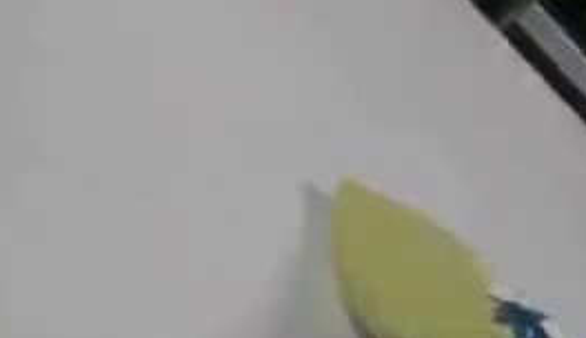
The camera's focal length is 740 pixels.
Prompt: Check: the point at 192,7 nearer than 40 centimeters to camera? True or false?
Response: true

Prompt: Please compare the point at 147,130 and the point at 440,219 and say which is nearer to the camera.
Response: the point at 147,130

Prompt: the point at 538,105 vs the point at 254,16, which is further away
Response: the point at 538,105

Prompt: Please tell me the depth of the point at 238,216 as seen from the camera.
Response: about 23.2 centimeters

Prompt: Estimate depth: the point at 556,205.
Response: about 42.1 centimeters

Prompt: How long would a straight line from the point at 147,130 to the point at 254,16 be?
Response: about 10.0 centimeters

